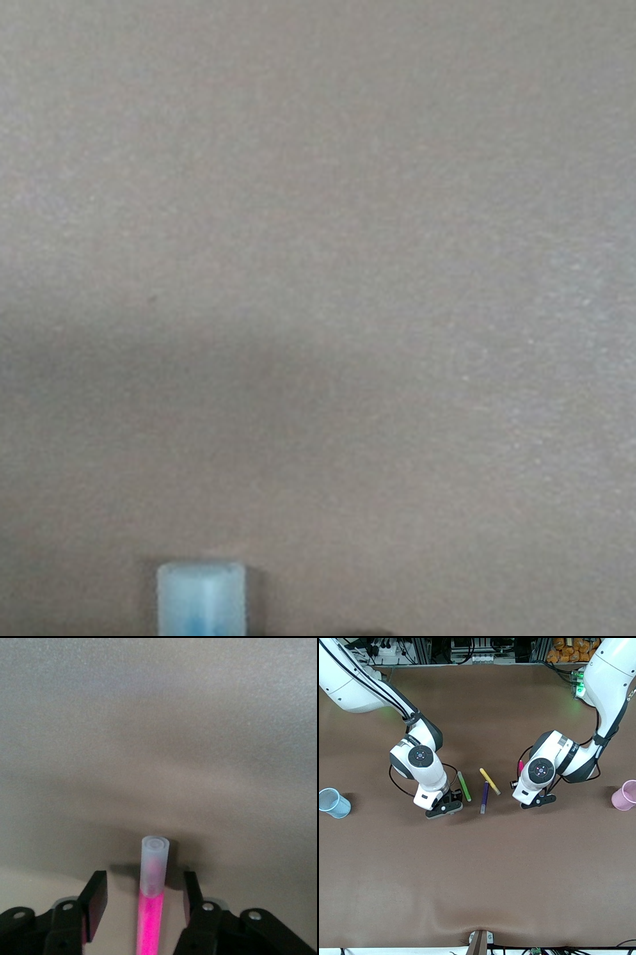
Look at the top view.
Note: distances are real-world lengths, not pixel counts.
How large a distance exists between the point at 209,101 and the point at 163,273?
32 millimetres

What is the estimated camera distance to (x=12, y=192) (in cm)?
16.1

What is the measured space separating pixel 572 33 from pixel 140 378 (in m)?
0.10

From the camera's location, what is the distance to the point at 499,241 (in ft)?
0.52

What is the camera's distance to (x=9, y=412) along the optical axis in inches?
6.20

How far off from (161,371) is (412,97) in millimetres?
66

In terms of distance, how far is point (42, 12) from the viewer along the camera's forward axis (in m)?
0.16

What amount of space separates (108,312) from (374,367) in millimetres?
48

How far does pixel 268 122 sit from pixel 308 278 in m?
0.03

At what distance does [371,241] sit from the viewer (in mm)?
158

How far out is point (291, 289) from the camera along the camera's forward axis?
0.16m

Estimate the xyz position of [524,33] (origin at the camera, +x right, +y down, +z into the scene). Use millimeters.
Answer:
(36, -50, 160)

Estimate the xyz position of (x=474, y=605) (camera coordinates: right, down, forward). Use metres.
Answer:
(0.027, 0.050, 0.153)

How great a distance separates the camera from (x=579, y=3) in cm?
16.0

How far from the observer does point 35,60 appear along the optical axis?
162mm

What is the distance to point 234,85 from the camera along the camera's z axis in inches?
6.33

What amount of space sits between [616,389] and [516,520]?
29 mm

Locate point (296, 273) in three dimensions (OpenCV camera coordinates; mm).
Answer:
(-4, -8, 158)
